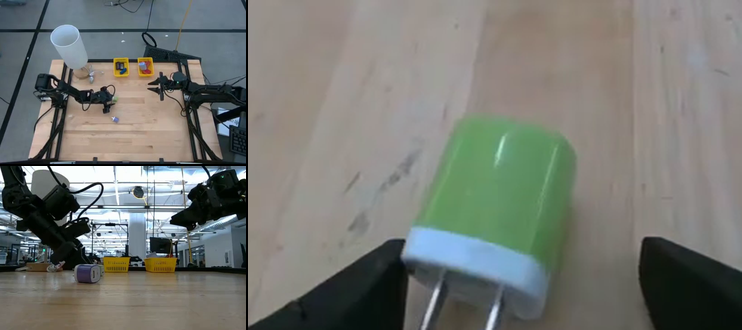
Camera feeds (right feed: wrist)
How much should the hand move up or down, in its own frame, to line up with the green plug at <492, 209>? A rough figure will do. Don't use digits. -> Up: nineteen millimetres.
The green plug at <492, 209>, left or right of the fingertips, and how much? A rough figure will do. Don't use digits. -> Left: seven millimetres.
